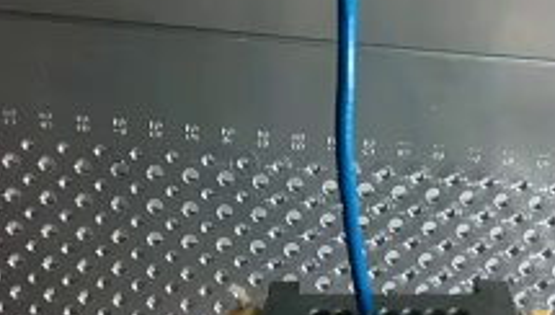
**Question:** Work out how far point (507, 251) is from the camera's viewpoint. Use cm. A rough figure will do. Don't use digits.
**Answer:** forty-four centimetres

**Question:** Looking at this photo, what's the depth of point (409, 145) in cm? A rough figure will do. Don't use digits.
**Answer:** forty-four centimetres

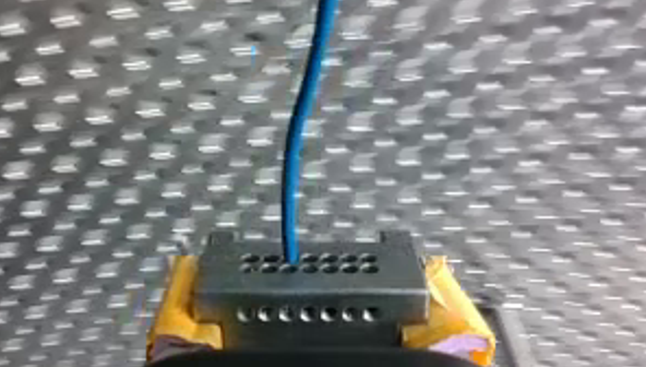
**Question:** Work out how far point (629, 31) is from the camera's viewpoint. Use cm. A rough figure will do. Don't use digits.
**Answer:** twenty-five centimetres

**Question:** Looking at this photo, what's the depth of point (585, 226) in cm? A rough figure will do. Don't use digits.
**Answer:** thirty centimetres

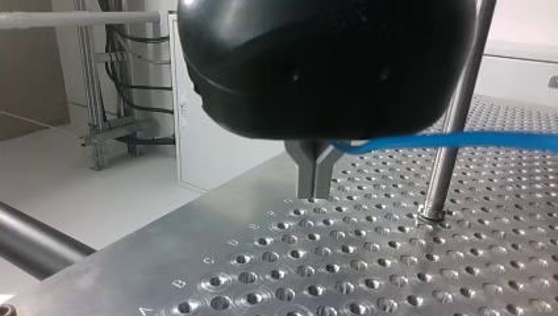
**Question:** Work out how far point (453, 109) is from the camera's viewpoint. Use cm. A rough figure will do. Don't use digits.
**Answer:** twenty-three centimetres

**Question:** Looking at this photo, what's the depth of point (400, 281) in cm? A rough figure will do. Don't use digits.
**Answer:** twenty centimetres

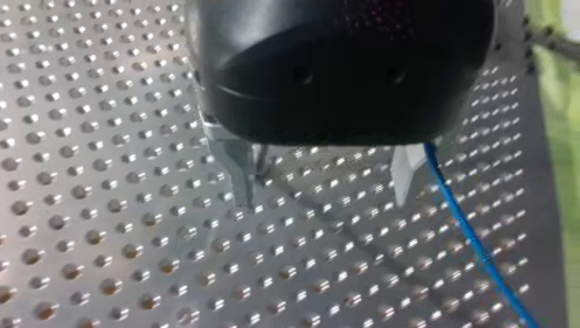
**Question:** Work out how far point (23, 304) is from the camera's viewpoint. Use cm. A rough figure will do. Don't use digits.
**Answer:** nineteen centimetres

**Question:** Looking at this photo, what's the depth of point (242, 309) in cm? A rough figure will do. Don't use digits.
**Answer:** twenty-one centimetres

